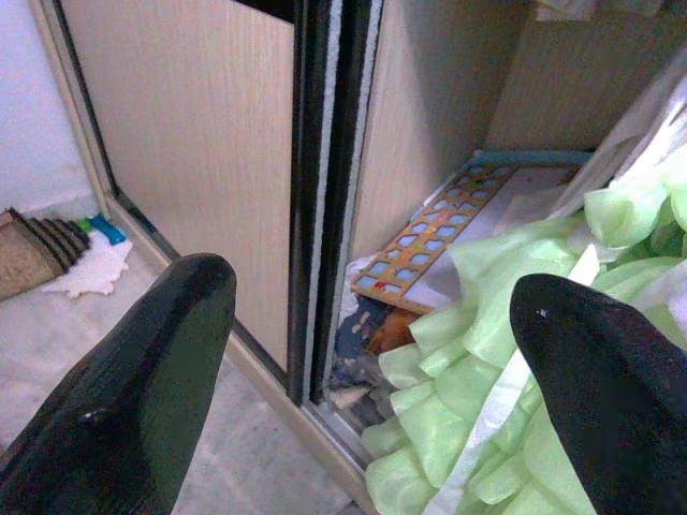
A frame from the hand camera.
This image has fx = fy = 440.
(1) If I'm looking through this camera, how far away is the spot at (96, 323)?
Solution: 96.1 cm.
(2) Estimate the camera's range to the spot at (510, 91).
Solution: 80.2 cm.
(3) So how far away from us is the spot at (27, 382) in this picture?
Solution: 84.7 cm.
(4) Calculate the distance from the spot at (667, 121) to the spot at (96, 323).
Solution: 104.6 cm.
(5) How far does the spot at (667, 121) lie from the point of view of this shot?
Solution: 32.5 cm.
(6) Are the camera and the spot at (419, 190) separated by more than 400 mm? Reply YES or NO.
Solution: YES.
